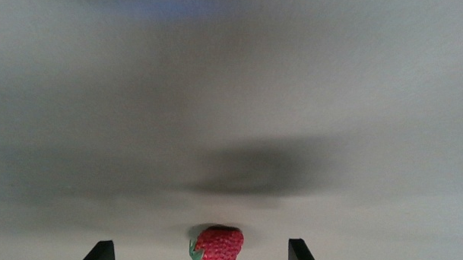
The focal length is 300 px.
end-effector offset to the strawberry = 0.6 cm right; 2.0 cm down; 2.9 cm forward
